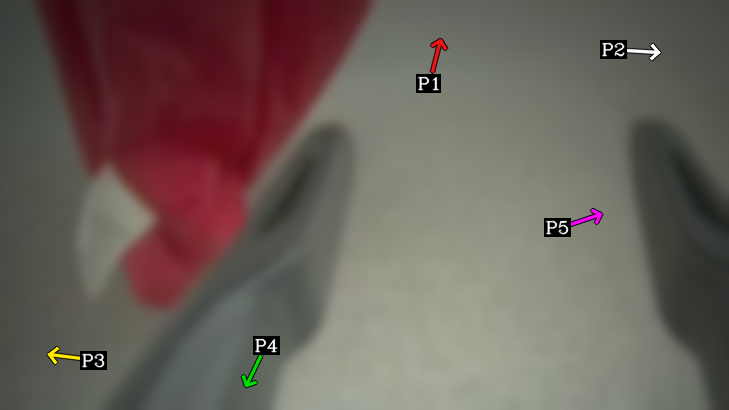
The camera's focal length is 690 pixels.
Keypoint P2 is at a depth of 457 mm.
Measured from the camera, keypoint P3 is 306 mm away.
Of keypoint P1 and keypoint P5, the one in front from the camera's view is keypoint P5.
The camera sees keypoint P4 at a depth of 79 mm.
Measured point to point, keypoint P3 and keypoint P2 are 397 mm apart.
